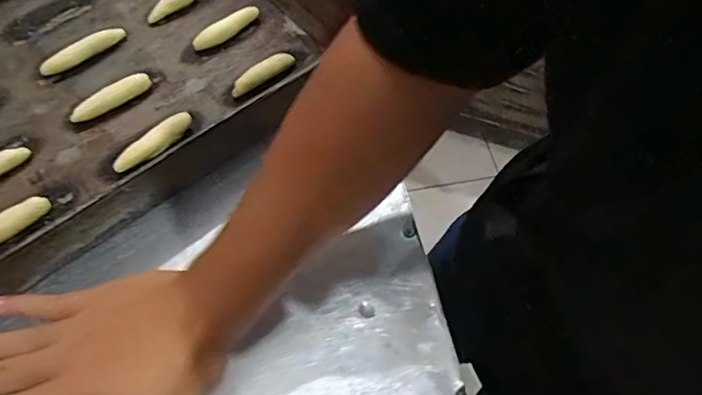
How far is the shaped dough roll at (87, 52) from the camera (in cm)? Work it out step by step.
Edges: (39, 73), (123, 28)
Physical span ≈ 8.4 cm
Span in pixels = √((123 - 39)² + (73 - 28)²) = 95 px
Focal length ≈ 540 px
Depth = focal length · physical span / span in pixels = 540 · 8.4 / 95 = 47.7 cm
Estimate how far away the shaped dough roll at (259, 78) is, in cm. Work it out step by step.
Edges: (231, 93), (293, 55)
Physical span ≈ 6.3 cm
Span in pixels = √((293 - 231)² + (93 - 55)²) = 73 px
Depth = focal length · physical span / span in pixels = 540 · 6.3 / 73 = 46.6 cm
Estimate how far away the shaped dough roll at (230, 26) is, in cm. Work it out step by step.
Edges: (193, 47), (259, 11)
Physical span ≈ 7.0 cm
Span in pixels = √((259 - 193)² + (47 - 11)²) = 75 px
Depth = focal length · physical span / span in pixels = 540 · 7.0 / 75 = 50.4 cm
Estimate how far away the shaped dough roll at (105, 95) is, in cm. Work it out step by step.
Edges: (68, 118), (150, 78)
Physical span ≈ 7.6 cm
Span in pixels = √((150 - 68)² + (118 - 78)²) = 91 px
Depth = focal length · physical span / span in pixels = 540 · 7.6 / 91 = 45.1 cm
